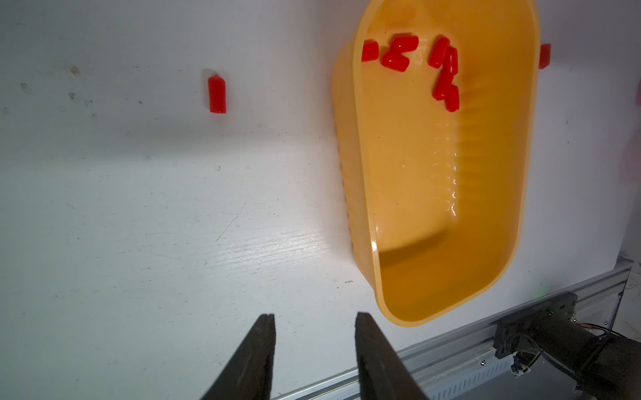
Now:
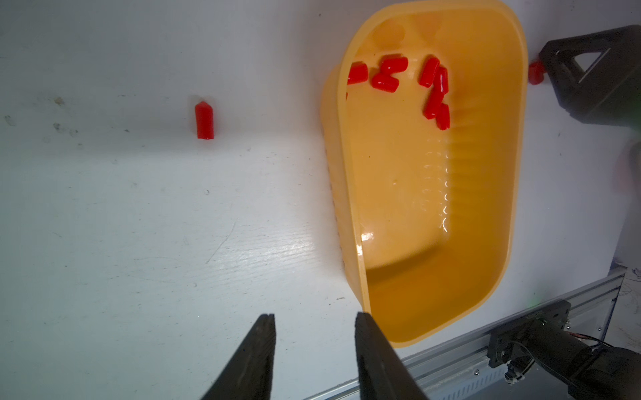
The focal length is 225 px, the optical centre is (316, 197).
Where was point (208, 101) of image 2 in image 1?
[221, 74]
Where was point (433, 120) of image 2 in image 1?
[442, 101]
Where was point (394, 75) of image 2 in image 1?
[404, 54]
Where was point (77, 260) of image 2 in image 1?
[90, 233]
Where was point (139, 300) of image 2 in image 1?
[150, 276]
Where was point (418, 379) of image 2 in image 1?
[423, 369]
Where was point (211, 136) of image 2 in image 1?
[224, 110]
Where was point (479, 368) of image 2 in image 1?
[485, 359]
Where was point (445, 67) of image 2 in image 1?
[455, 47]
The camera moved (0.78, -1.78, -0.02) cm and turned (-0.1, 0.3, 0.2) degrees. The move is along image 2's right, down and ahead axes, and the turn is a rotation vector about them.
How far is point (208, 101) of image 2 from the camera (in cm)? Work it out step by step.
Same point in image 1: (221, 74)
Lens distortion: small, but non-square pixels can throw off triangulation
Depth ~ 16.4 cm
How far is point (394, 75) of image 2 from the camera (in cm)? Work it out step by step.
Same point in image 1: (404, 54)
Lens distortion: small, but non-square pixels can throw off triangulation
Depth ~ 20.4 cm
